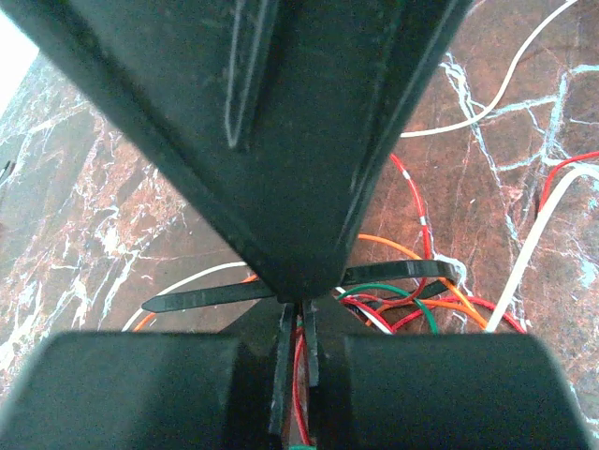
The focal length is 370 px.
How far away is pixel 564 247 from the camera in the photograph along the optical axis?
0.429ft

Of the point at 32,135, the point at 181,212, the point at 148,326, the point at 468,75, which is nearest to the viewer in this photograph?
the point at 468,75

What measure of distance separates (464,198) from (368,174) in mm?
110

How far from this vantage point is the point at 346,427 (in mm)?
31

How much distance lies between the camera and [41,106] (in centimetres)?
45.8

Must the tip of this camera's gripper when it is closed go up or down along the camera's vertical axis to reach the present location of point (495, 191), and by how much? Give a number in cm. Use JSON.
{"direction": "up", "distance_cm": 3.2}

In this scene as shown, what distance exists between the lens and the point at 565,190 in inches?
5.45

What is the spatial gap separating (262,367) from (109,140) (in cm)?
34.8

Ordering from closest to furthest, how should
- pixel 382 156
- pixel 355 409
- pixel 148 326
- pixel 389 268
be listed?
1. pixel 355 409
2. pixel 382 156
3. pixel 389 268
4. pixel 148 326

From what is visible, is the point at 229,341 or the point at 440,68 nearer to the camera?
the point at 229,341

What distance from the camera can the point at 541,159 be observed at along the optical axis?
0.147 m

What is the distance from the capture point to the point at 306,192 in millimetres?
60

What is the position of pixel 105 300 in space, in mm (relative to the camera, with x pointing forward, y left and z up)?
(241, 129, -49)

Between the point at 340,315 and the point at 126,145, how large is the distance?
287 millimetres

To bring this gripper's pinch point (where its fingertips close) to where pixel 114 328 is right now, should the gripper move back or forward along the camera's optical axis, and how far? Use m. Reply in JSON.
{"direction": "forward", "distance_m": 0.075}

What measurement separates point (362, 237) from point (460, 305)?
0.052 m

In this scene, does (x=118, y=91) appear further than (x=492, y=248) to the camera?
No

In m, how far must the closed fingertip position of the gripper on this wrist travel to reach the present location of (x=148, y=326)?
0.111

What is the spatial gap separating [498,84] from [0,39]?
27.66 inches

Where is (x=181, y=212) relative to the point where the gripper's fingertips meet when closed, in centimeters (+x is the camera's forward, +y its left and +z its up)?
(9.1, 7.2, 2.7)

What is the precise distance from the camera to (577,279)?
0.410 feet

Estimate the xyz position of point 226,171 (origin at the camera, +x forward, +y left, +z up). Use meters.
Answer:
(0.054, 0.011, 0.008)

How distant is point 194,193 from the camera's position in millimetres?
54

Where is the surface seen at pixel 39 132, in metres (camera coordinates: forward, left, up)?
(0.425, 0.306, 0.109)

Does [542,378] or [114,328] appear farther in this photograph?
[114,328]

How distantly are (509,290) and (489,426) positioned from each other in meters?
0.122

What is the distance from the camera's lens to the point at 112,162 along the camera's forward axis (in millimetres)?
313
